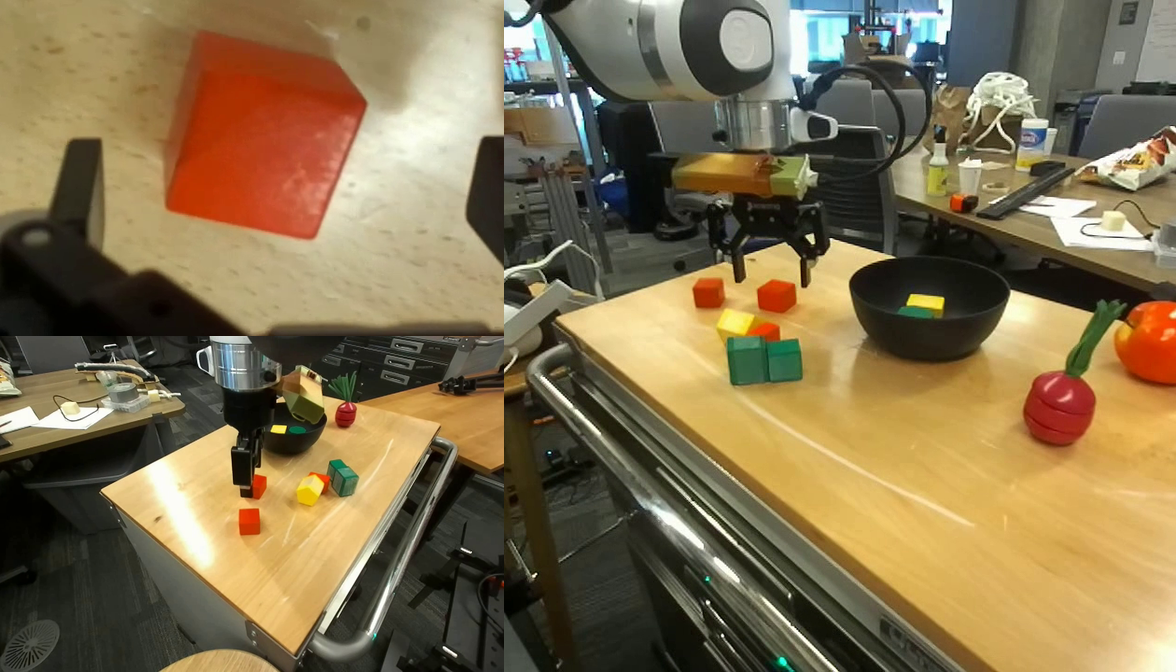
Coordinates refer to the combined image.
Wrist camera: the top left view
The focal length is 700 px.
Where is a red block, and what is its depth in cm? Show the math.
Position in the image: (264, 148)
Edge pixels: (243, 226), (284, 48)
Size in pixels = √((284 − 243)² + (226 − 48)²) = 183 px
Real size ≈ 4.3 cm
Distance = focal length × real size / size in pixels = 700 × 4.3 / 183 = 16.4 cm
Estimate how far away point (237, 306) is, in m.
0.206
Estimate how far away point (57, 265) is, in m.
0.107
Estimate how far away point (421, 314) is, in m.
0.210
